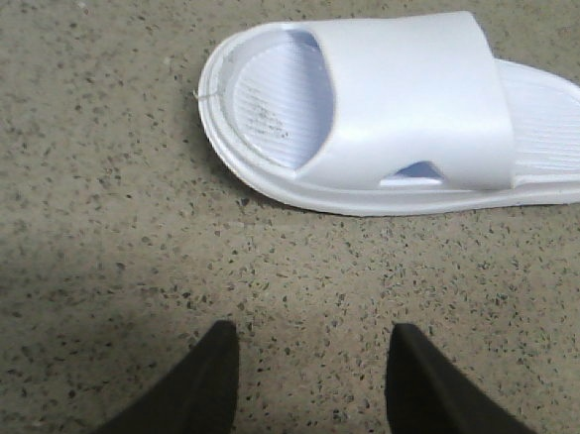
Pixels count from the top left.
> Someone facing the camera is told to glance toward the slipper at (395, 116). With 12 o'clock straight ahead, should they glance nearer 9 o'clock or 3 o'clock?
9 o'clock
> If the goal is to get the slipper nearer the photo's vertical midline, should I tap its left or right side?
right
